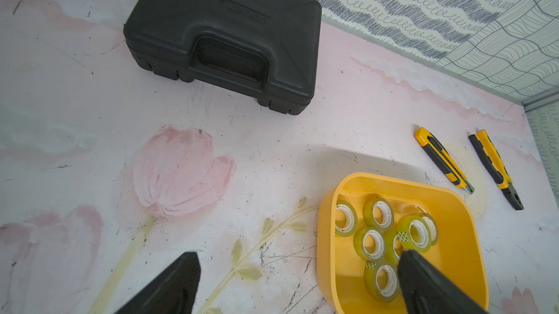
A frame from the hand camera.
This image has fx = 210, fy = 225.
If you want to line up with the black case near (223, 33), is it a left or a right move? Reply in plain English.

Left for the black case.

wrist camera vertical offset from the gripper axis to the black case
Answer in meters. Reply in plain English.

Moving 0.082 m up aligns it.

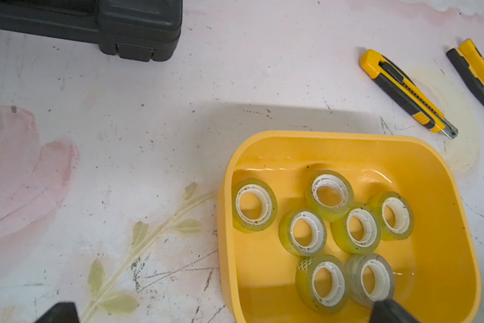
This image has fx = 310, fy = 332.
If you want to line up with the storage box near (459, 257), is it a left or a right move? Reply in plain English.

Right for the storage box near (459, 257).

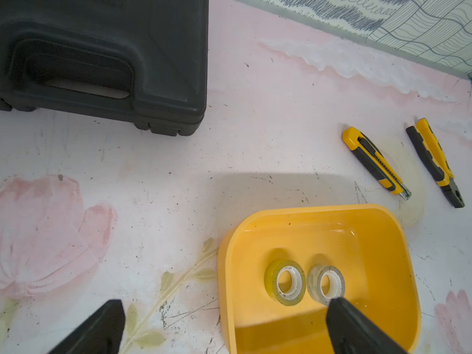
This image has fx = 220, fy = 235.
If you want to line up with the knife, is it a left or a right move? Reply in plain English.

Right for the knife.

